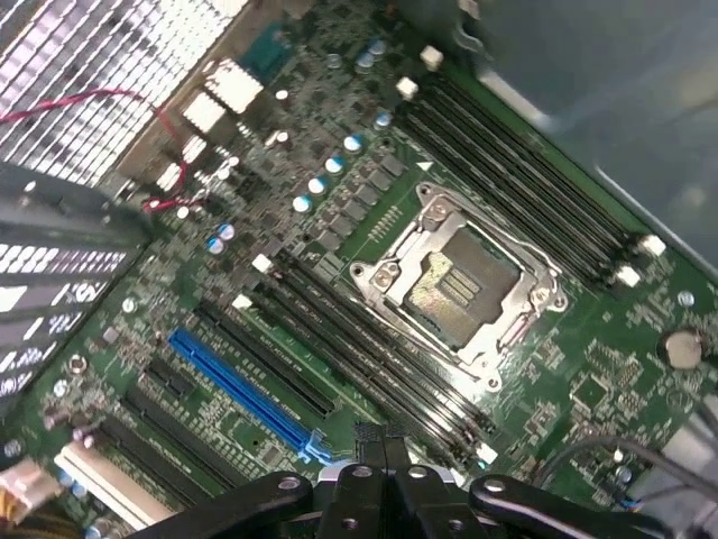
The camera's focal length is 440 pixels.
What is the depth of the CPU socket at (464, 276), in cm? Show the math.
True size ≈ 7.6 cm
Edge pixels: (419, 343), (500, 225)
Size in pixels = √((500 - 419)² + (343 - 225)²) = 143 px
Depth = focal length × true size / size in pixels = 440 × 7.6 / 143 = 23.4 cm
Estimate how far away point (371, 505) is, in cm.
8.4
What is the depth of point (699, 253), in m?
0.231
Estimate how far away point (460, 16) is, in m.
0.207
